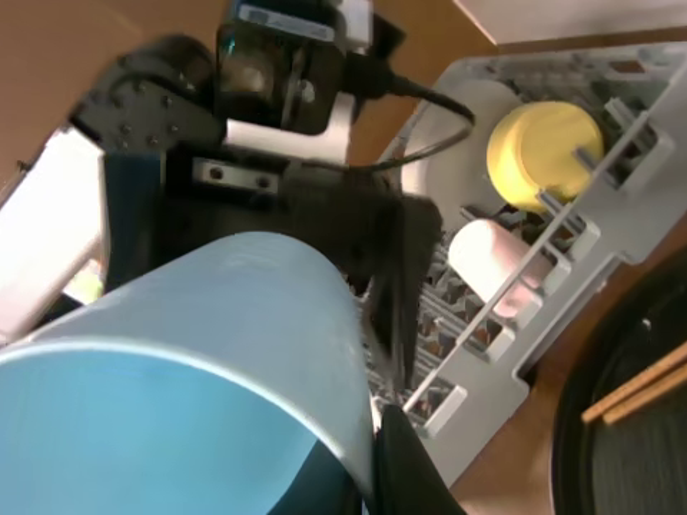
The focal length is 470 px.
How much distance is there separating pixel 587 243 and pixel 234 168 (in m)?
0.34

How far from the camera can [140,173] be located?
172mm

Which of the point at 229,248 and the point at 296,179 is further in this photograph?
the point at 296,179

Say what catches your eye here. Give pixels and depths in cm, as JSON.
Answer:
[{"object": "small yellow bowl", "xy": [544, 143], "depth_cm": 44.8}]

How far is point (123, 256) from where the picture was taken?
154 mm

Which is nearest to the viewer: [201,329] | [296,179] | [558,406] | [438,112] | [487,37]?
[201,329]

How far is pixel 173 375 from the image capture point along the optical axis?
0.385ft

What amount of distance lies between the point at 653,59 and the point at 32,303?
546 millimetres

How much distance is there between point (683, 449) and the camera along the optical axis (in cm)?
31.3

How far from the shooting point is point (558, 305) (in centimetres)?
41.5

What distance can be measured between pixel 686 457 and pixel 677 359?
0.07 metres

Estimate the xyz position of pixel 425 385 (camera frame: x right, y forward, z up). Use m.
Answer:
(0.076, 0.423, -0.118)

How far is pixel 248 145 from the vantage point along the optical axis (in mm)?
203

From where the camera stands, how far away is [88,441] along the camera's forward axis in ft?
0.33

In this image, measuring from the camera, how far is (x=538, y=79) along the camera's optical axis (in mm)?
592

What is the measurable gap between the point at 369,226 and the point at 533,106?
0.35 metres

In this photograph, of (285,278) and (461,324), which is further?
(461,324)

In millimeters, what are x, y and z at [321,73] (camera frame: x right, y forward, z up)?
(-8, 169, 67)
